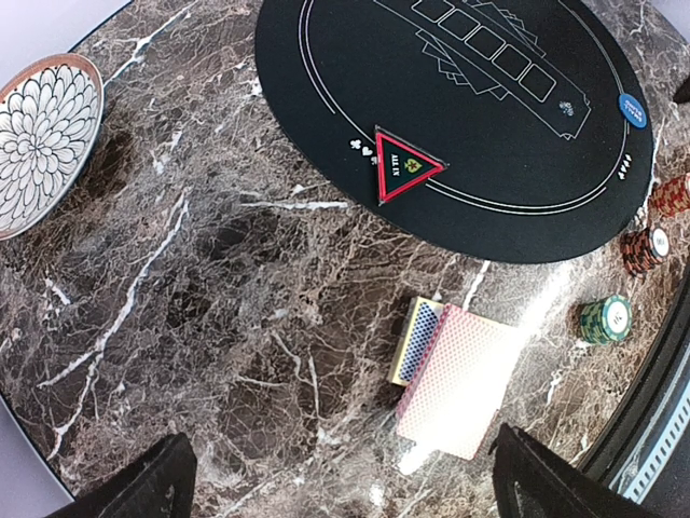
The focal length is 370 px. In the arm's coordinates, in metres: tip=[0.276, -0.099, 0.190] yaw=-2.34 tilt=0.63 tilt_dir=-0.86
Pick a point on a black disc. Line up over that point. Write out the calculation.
Black disc: pixel (504, 86)
Going straight down, the gripper lands at: (329, 383)
Offset right in the picture: about 0.180 m
Offset up in the picture: about 0.269 m
Picture right, in the arm's axes = (cos(yaw), sin(yaw)) = (cos(-2.34), sin(-2.34)) = (-0.696, -0.718)
Picture up, in the arm's axes = (-sin(yaw), cos(yaw)) = (0.718, -0.696)
Move = offset right * picture right + offset up * picture up = 0.180 * (-0.696, -0.718) + 0.269 * (0.718, -0.696) = (0.068, -0.316) m
Goal = tip + move = (0.276, -0.099) + (0.068, -0.316) = (0.344, -0.415) m
Distance to move = sqrt(0.068^2 + (-0.316)^2) = 0.323 m
Lined up to begin with (within 0.02 m)? 0.323 >= 0.02, so no
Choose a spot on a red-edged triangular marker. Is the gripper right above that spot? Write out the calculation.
Red-edged triangular marker: pixel (405, 166)
Going straight down, the gripper lands at: (329, 383)
Offset right in the picture: about 0.065 m
Offset up in the picture: about 0.169 m
Picture right, in the arm's axes = (cos(yaw), sin(yaw)) = (cos(-2.34), sin(-2.34)) = (-0.696, -0.718)
Picture up, in the arm's axes = (-sin(yaw), cos(yaw)) = (0.718, -0.696)
Move = offset right * picture right + offset up * picture up = 0.065 * (-0.696, -0.718) + 0.169 * (0.718, -0.696) = (0.076, -0.164) m
Goal = tip + move = (0.276, -0.099) + (0.076, -0.164) = (0.352, -0.263) m
Distance to move = sqrt(0.076^2 + (-0.164)^2) = 0.181 m
Lined up (within 0.02 m)? 0.181 >= 0.02, so no
